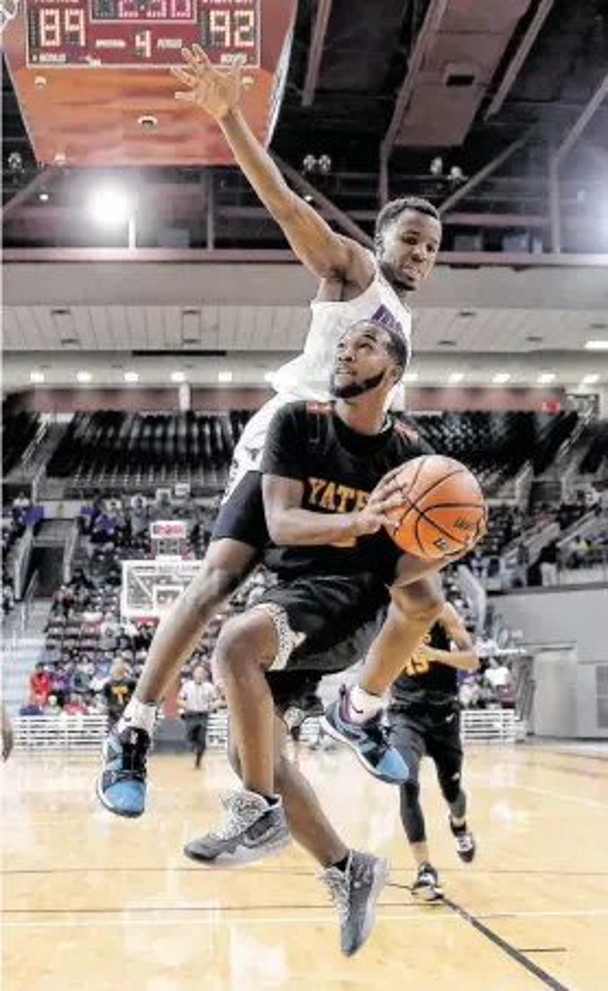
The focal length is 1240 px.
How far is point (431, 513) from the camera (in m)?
3.314
